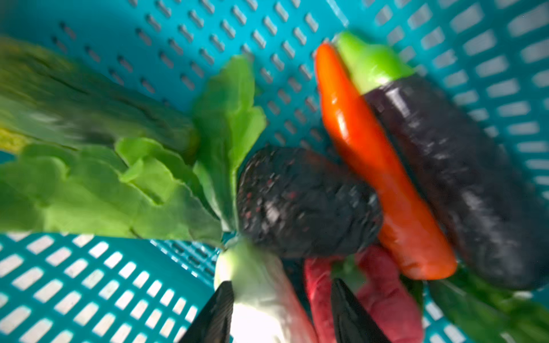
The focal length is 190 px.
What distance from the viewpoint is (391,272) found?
0.324 ft

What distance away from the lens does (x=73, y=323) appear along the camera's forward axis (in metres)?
0.100

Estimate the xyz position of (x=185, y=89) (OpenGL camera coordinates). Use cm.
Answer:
(-5.7, 5.1, -11.8)

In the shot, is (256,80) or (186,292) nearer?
(256,80)

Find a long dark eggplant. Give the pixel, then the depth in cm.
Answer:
(460, 178), 8.7 cm

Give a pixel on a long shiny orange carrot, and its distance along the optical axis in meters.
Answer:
[374, 166], 0.094 meters

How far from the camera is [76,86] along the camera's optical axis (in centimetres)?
9.1

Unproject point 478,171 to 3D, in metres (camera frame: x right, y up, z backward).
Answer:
(0.087, 0.004, -0.085)

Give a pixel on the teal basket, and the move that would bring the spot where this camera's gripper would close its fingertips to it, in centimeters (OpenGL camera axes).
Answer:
(178, 44), offset (-5.7, 12.3, -1.7)

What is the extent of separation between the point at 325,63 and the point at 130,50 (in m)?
0.111

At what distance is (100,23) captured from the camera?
0.107 metres

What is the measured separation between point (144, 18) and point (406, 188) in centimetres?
16.4

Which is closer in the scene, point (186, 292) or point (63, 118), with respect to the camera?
point (63, 118)

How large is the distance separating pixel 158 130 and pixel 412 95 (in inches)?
4.62

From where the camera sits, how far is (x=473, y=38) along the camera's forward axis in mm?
88

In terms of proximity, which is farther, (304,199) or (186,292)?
(186,292)

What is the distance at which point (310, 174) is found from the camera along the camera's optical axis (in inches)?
3.22

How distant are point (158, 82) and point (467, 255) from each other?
0.193 m

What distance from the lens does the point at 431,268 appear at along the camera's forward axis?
10.0 centimetres

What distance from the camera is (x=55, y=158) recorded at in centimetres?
8.1
